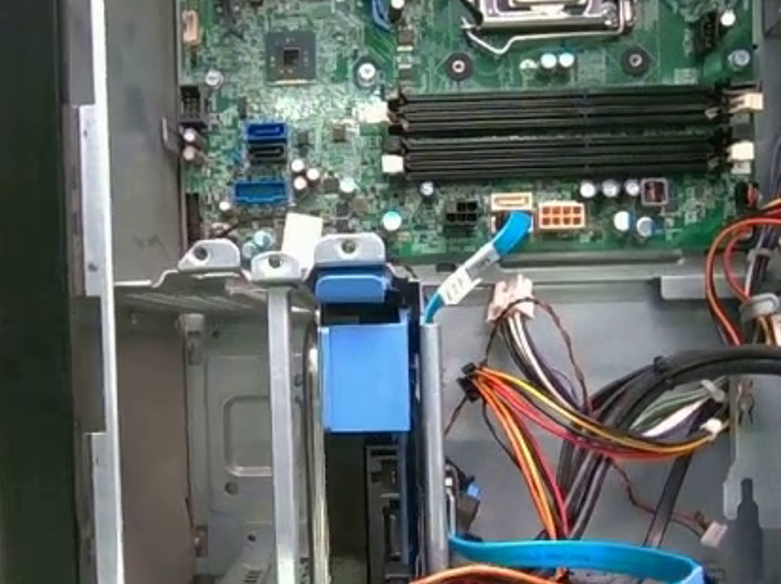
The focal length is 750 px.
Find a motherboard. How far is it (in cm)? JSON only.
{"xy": [411, 70], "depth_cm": 32.3}
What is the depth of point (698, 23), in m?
0.314
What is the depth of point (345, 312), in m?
0.187
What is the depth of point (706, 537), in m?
0.330
